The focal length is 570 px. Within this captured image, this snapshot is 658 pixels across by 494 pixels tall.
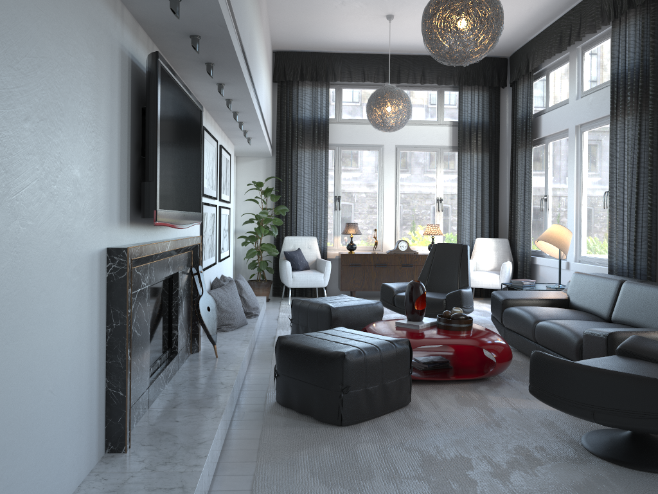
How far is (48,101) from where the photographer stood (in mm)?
1601

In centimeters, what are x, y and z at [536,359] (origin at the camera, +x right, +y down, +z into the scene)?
(93, 61, 255)

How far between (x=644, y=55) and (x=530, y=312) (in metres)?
2.45

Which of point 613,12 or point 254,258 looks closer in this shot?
point 613,12

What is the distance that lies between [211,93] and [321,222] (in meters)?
3.95

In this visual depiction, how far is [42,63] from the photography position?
1.56 metres

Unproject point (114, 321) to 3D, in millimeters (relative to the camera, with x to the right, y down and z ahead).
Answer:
(-800, 363, 2118)

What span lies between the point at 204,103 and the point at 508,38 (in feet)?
14.5

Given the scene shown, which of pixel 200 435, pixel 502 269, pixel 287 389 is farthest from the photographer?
pixel 502 269

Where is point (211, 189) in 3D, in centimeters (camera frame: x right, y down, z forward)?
(-96, -28, 464)

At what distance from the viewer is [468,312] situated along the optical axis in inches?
196

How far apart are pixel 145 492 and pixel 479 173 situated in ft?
22.0

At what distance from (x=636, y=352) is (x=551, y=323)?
1.00 m

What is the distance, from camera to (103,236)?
6.80ft

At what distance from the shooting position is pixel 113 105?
2176 millimetres

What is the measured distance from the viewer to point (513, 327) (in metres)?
4.46

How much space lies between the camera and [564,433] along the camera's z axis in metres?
2.75

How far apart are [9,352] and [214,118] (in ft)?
11.9

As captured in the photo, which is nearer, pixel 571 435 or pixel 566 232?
pixel 571 435

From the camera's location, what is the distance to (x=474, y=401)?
10.6 feet

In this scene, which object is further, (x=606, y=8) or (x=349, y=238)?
(x=349, y=238)

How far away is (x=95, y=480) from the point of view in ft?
6.22

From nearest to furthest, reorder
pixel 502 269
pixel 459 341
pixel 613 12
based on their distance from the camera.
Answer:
1. pixel 459 341
2. pixel 613 12
3. pixel 502 269
